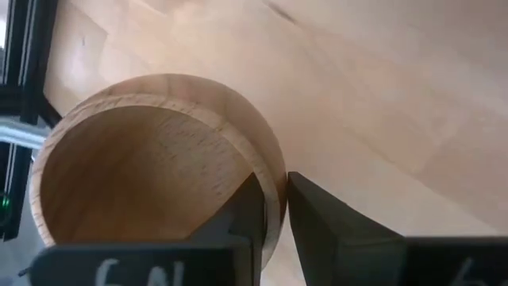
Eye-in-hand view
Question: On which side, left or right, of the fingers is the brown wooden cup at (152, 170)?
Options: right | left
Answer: left

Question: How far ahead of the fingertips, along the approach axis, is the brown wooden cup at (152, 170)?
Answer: 0.017 m

